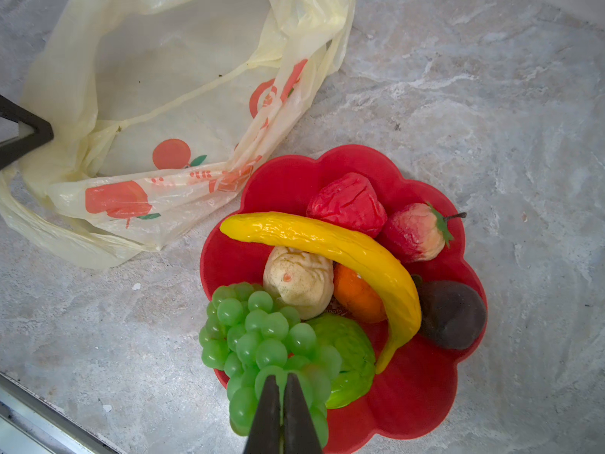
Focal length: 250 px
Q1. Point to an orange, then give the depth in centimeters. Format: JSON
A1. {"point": [356, 294], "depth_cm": 23.1}

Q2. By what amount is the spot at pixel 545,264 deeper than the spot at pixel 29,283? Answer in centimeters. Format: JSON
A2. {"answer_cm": 6.1}

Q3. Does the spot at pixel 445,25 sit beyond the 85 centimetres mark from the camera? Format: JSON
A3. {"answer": false}

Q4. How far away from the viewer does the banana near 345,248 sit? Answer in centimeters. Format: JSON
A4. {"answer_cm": 19.9}

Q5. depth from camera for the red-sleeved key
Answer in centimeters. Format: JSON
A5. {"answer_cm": null}

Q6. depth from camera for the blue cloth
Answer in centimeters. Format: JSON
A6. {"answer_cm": null}

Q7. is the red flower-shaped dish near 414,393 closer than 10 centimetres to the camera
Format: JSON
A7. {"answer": false}

